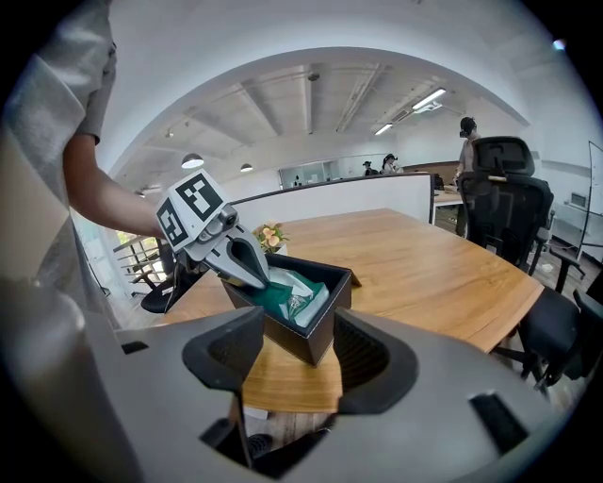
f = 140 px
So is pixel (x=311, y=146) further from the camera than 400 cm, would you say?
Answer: Yes
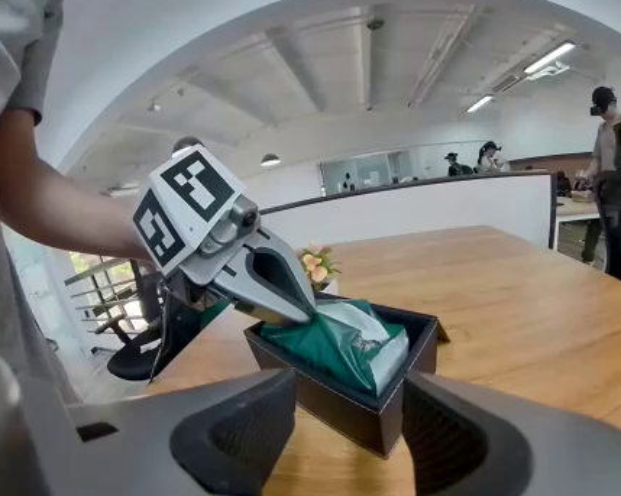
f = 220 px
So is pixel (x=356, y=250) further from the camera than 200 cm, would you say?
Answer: No
